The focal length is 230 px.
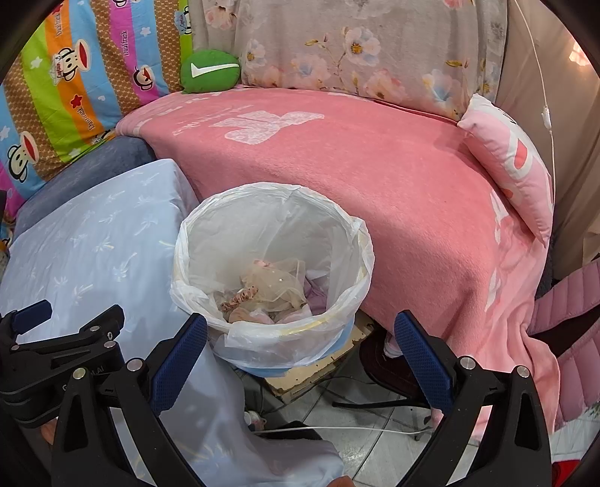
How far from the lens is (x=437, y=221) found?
0.284 m

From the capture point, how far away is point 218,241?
364mm

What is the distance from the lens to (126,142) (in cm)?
66.7

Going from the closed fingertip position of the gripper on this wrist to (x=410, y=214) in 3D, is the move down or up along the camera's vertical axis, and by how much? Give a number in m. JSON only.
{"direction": "up", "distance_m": 0.088}

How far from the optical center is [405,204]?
304mm

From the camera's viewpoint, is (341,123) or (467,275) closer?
(467,275)

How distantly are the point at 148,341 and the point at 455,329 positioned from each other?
1.330 feet

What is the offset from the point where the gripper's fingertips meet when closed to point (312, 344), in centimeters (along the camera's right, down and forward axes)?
(1.0, 5.9, 9.8)

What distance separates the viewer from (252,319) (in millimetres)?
362

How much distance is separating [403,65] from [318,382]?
4.112 feet

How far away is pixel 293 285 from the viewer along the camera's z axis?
38.2 cm

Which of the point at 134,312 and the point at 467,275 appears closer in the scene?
the point at 134,312

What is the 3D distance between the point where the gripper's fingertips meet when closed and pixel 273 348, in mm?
98

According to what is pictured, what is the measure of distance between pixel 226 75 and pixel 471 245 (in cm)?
134.3

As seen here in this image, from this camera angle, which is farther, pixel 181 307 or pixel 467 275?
pixel 467 275

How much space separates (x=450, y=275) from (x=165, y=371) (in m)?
0.325

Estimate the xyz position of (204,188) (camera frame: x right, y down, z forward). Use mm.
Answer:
(-243, -157, 530)

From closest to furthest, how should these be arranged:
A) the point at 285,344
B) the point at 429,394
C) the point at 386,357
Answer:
the point at 429,394 < the point at 285,344 < the point at 386,357

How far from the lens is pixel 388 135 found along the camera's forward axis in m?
0.475

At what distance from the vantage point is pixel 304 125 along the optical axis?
1.651 ft

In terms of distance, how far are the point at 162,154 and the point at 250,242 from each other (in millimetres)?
496

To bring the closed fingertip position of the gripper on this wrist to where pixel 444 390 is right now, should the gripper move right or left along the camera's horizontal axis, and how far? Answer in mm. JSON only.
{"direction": "right", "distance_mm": 49}

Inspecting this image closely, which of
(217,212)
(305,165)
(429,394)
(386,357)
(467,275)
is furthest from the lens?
(386,357)

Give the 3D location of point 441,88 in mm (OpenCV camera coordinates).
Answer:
(498, -579, 557)

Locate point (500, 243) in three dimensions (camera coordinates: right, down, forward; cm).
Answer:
(37.7, -1.6, 31.9)

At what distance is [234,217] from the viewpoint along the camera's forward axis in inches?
14.41

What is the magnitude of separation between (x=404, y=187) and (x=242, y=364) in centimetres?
33.8
